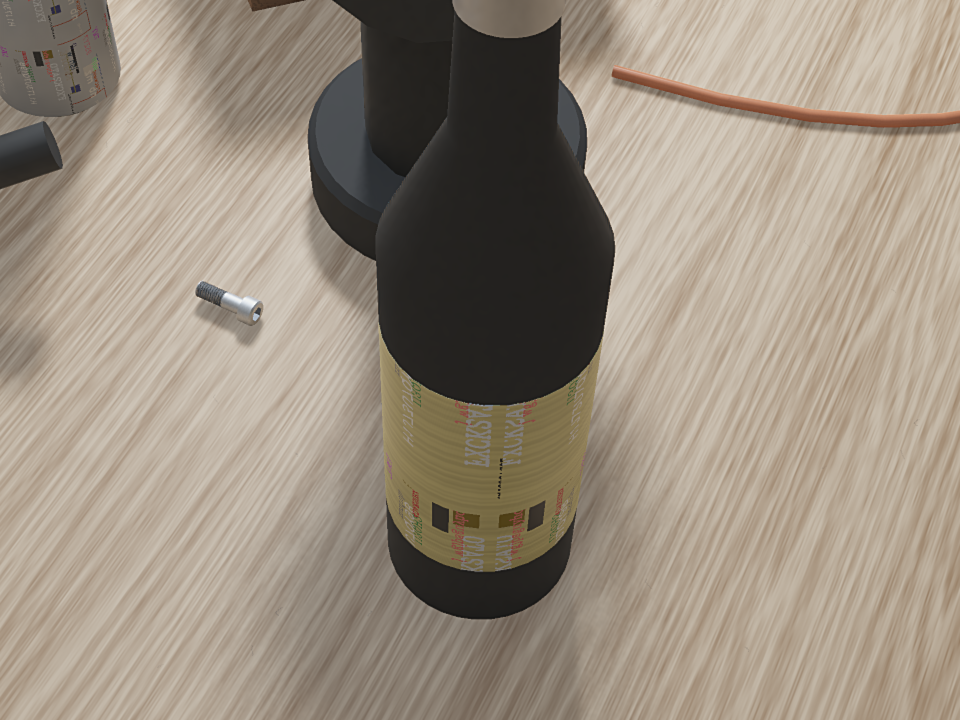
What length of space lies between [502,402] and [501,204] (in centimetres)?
7.7

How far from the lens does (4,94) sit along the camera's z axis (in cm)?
76.2

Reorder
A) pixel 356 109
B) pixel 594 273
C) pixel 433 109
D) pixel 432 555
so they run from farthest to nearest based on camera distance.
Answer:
1. pixel 356 109
2. pixel 433 109
3. pixel 432 555
4. pixel 594 273

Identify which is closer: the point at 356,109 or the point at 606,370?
the point at 606,370

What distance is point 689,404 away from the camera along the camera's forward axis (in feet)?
2.22

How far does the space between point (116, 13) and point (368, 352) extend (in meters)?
0.27

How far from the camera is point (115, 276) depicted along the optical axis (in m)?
0.71

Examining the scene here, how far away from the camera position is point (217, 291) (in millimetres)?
695

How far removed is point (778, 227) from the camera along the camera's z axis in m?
0.74

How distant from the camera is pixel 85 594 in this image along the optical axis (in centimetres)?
61.3

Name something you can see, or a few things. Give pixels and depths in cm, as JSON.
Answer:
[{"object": "bolt", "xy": [232, 302], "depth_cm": 69.1}]

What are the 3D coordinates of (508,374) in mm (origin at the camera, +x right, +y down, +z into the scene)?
(9, 5, 477)

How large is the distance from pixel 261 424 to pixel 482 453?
179mm

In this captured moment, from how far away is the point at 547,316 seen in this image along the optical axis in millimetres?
462

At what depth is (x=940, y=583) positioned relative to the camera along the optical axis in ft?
2.06

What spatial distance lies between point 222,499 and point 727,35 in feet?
1.25

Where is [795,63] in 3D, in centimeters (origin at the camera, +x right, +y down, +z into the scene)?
(16.7, -15.7, 80.9)

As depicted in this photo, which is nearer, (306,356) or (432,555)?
(432,555)
